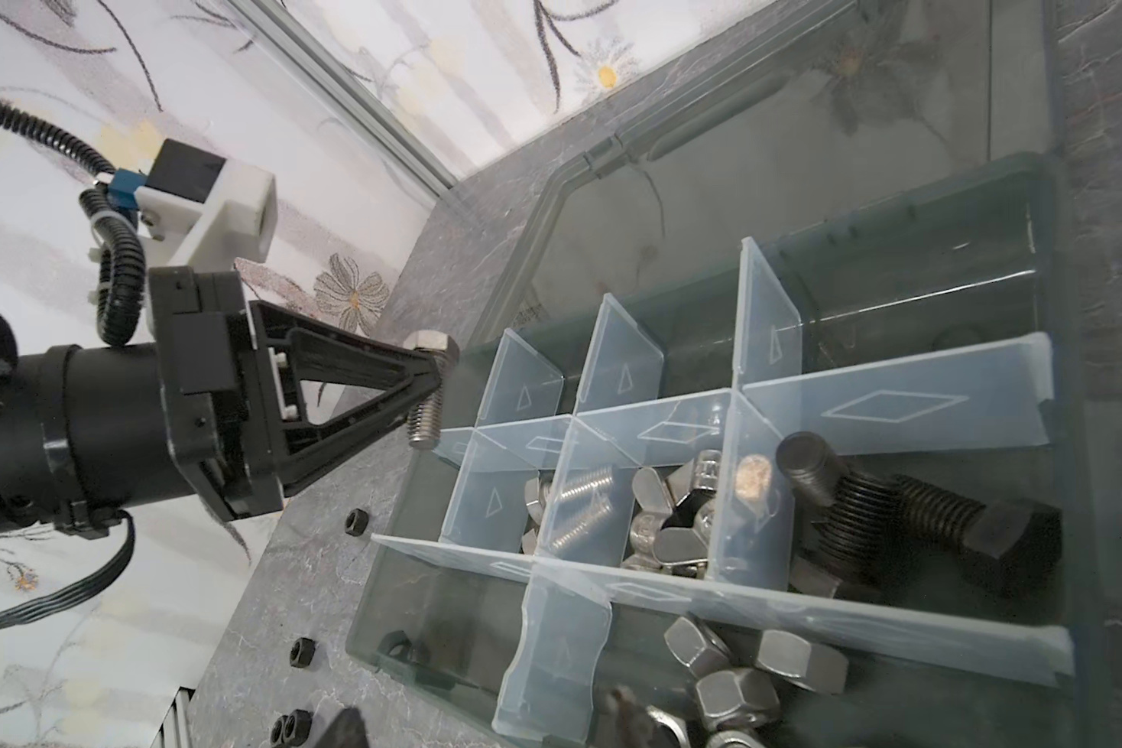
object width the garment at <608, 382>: no garment in this image
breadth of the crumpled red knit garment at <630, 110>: crumpled red knit garment not visible
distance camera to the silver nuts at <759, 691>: 16.7 cm
